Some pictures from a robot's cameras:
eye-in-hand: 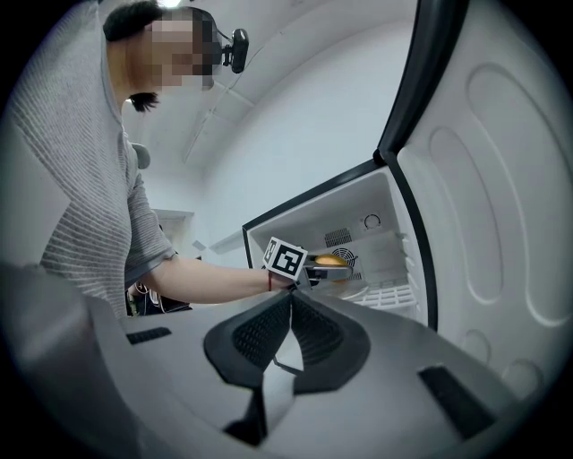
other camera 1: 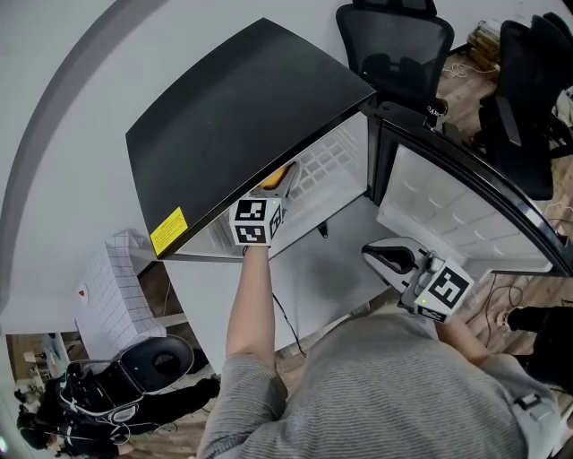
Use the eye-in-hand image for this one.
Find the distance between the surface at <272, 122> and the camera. It's roughly 124.7 centimeters from the lens.
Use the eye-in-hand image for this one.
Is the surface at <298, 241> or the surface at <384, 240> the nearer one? That's the surface at <384, 240>.
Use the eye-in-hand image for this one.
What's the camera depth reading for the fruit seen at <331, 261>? The camera is 31.6 centimeters from the fruit seen at <331, 261>.
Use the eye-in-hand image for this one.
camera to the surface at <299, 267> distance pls I'd estimate 26.4 centimeters.
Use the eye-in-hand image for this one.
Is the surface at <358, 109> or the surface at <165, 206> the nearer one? Going with the surface at <358, 109>.
